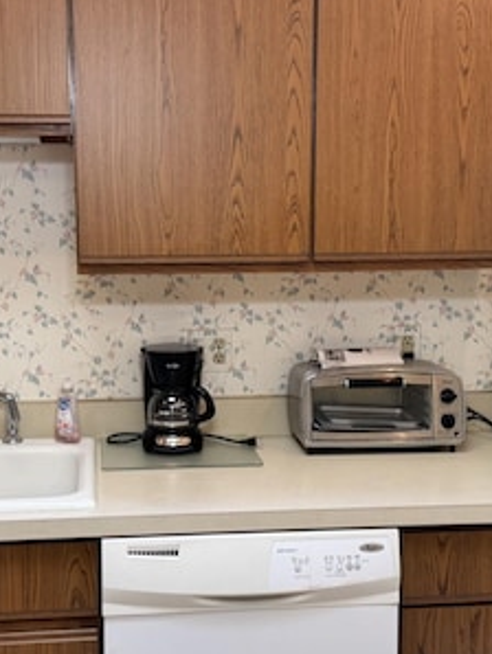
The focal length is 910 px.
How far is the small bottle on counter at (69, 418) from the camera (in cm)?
231.2
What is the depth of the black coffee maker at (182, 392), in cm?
224.4
